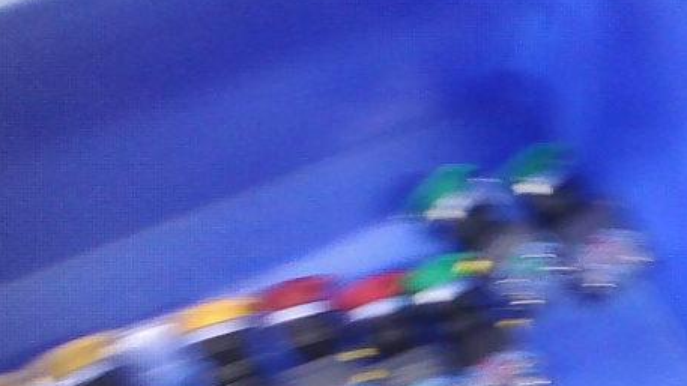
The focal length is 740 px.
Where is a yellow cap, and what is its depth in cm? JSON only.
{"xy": [214, 313], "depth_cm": 32.3}
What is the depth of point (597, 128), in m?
0.36
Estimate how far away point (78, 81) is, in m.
0.26
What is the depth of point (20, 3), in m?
0.22
